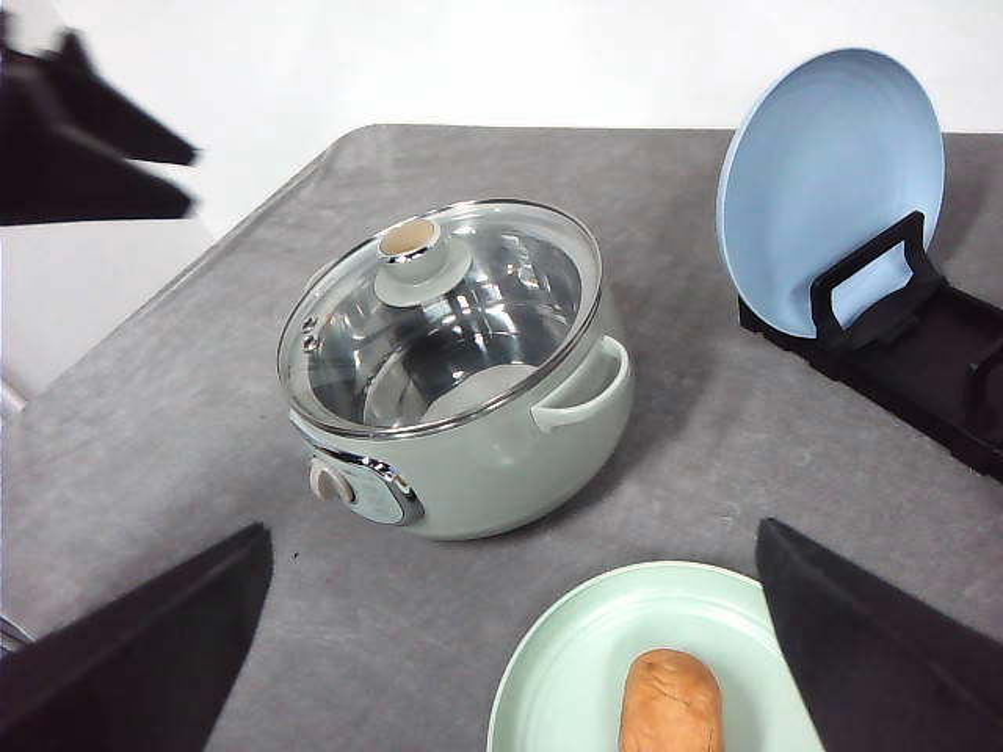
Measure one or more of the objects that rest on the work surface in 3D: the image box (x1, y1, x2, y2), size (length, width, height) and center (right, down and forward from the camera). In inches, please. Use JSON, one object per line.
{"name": "electric cooking pot", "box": [277, 199, 633, 539], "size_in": [9.1, 8.6, 7.5], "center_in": [-1.2, -0.4, 20.3]}

